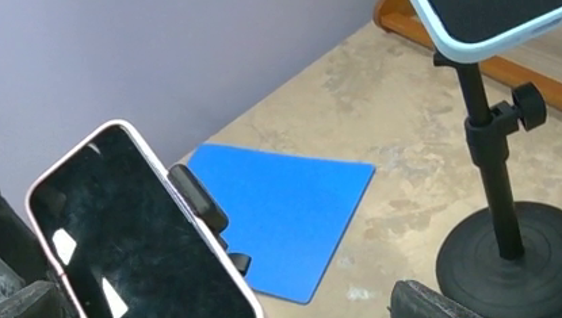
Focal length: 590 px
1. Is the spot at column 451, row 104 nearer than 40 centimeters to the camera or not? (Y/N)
N
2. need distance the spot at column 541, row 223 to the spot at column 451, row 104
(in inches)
7.3 inches
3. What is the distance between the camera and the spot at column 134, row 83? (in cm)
Around 68.3 centimeters.
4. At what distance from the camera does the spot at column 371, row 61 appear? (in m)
Somewhere near 0.703 meters.
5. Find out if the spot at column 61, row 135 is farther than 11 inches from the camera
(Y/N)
Y
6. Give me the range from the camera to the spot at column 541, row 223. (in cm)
Maybe 44.8 centimeters.
